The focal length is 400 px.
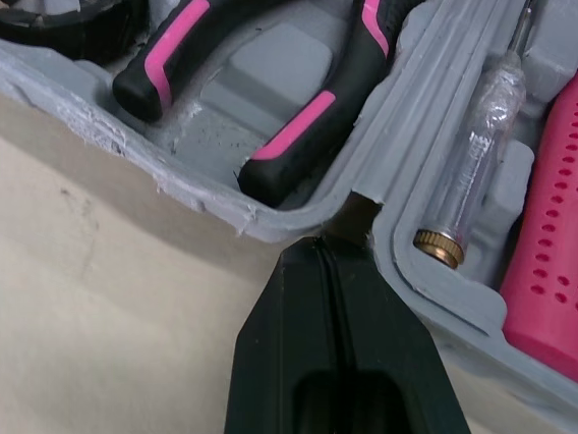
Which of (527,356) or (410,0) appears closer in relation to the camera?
(527,356)

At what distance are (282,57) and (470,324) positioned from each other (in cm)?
8.4

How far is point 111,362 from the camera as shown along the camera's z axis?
8.6cm

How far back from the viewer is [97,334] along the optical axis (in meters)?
0.09

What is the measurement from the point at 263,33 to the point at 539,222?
92mm

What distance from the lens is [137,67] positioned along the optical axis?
0.09 meters

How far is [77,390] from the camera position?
8.3cm

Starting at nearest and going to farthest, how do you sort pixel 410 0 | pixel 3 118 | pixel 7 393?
1. pixel 7 393
2. pixel 3 118
3. pixel 410 0

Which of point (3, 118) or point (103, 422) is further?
point (3, 118)

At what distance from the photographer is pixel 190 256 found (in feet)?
0.32

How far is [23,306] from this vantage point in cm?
8.7

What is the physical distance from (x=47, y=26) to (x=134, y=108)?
28mm

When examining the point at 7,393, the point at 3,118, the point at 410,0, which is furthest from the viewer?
the point at 410,0

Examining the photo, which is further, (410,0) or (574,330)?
(410,0)

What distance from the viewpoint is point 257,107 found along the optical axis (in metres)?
0.10

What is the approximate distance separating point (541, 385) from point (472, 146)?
0.06 metres

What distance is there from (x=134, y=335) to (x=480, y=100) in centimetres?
11.2

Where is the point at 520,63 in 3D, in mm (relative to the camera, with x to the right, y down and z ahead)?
(73, -49, 125)

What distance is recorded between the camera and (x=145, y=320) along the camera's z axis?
0.09m

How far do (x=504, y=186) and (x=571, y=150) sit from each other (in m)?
0.02

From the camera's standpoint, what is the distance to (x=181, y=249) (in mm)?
98

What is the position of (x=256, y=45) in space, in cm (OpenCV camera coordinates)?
(-0.9, -4.9, 11.3)

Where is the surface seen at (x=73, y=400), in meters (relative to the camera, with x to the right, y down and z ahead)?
(-0.045, 0.038, 0.082)
